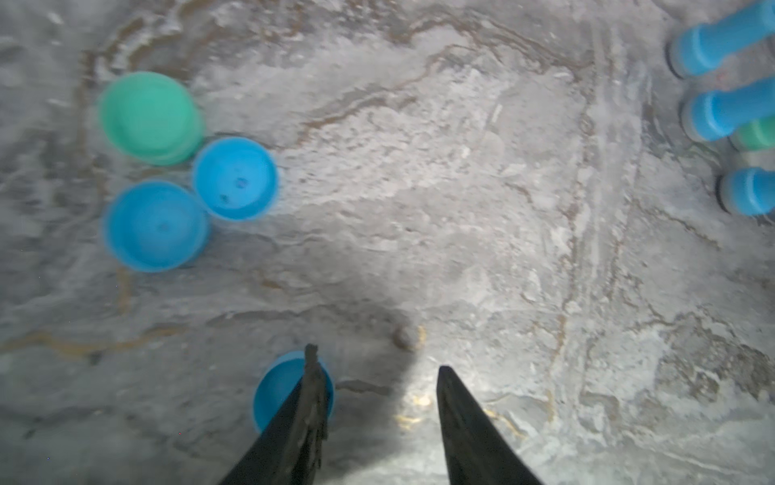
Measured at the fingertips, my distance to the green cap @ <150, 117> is 112 millimeters.
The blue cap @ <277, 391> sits 94 millimeters from the camera.
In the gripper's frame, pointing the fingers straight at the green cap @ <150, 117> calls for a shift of 75 millimeters to the left and 78 millimeters up.
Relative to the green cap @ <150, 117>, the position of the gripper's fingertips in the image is lower.
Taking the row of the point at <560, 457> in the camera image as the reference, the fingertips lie above it.
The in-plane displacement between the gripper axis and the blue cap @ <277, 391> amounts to 36 millimeters to the left and 2 millimeters down.
